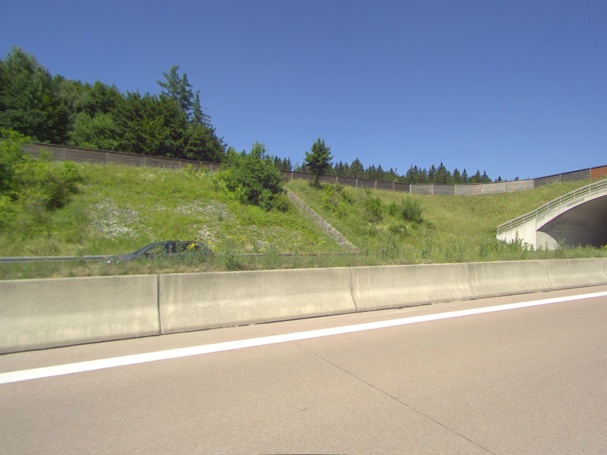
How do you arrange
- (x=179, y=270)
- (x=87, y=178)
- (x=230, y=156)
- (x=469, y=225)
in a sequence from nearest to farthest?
1. (x=179, y=270)
2. (x=87, y=178)
3. (x=230, y=156)
4. (x=469, y=225)

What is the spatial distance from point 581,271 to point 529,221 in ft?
144

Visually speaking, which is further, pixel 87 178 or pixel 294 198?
pixel 294 198

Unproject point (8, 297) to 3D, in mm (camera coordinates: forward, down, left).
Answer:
(4578, 824, 3598)

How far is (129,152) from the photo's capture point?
44118mm

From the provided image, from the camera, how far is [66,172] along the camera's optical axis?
31587 mm

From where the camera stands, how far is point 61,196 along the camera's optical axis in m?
28.8

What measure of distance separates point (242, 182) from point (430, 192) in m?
37.2

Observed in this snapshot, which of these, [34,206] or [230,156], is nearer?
[34,206]

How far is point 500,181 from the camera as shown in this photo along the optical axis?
63610 millimetres

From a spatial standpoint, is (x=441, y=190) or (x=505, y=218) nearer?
(x=505, y=218)

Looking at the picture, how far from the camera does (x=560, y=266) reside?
11.3m

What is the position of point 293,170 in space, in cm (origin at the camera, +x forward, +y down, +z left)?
(5523, -810, 157)

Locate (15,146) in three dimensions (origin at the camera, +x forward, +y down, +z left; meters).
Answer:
(31.33, -6.44, 24.02)

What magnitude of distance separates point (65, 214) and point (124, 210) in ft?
15.5

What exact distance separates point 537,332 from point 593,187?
186 ft

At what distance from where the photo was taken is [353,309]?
269 inches

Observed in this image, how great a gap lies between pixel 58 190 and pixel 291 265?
95.9 ft

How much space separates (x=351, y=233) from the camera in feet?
128

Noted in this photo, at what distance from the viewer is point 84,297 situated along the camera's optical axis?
196 inches

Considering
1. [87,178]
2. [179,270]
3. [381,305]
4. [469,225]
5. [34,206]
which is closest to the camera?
[179,270]

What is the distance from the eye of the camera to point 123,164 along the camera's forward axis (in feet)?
133

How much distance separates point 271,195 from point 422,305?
34.0 meters
